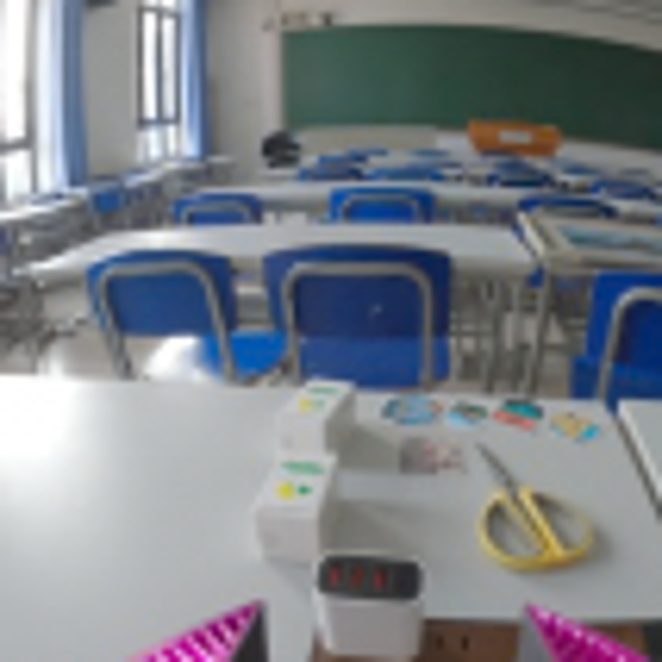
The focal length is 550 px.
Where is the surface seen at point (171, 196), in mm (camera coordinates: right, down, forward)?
(-1397, -1188, 4536)

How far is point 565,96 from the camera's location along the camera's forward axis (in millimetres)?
6226

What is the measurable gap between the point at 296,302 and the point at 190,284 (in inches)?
9.33

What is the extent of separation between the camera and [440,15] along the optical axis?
6141 mm

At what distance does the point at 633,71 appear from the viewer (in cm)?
589.3

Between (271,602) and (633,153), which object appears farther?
(633,153)

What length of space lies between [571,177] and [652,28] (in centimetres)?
527.0

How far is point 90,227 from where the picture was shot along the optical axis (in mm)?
3786

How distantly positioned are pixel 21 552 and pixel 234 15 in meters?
7.67

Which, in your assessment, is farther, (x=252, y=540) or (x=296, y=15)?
(x=296, y=15)

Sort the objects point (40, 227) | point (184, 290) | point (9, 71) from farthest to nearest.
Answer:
1. point (9, 71)
2. point (40, 227)
3. point (184, 290)

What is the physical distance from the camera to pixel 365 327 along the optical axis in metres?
1.14

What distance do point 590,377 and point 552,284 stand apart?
26.2cm

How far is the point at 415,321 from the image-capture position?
110.1 centimetres

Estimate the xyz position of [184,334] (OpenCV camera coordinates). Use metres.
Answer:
(-0.343, 0.000, 1.245)

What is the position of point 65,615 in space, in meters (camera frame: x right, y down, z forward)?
(-0.183, 0.177, 0.293)

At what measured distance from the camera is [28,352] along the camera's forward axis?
9.800 feet

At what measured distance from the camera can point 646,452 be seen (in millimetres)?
425

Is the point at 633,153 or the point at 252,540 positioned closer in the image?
the point at 252,540

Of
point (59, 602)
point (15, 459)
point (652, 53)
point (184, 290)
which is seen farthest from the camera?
point (652, 53)

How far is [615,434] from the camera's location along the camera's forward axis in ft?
1.51

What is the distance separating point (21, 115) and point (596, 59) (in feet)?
21.73

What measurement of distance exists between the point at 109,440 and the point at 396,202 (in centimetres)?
166.7
